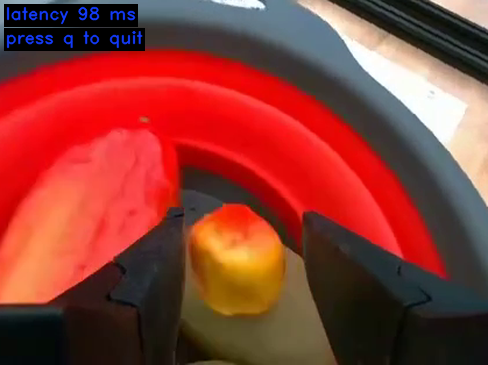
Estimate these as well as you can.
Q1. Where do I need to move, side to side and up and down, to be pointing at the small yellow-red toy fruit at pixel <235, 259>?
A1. Left 0.1 cm and down 1.3 cm.

